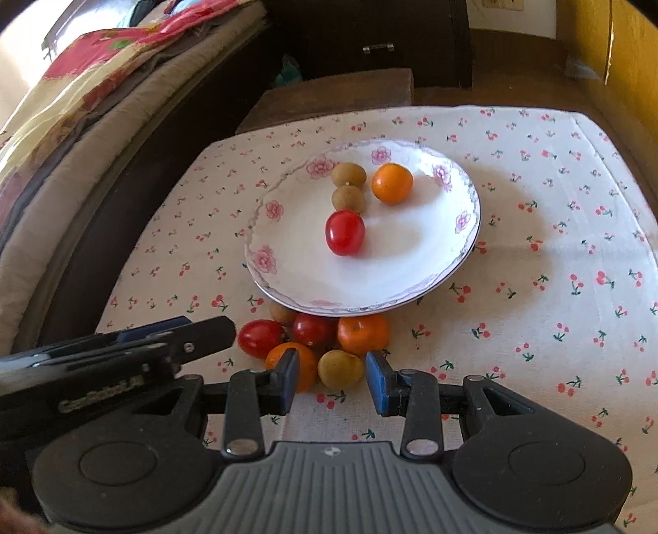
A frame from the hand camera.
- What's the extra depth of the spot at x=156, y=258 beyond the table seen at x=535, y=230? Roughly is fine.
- 105 mm
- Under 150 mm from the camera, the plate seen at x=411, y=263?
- nope
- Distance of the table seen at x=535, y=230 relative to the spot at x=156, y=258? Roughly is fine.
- 382 mm
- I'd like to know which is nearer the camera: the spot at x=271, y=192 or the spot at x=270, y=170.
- the spot at x=271, y=192
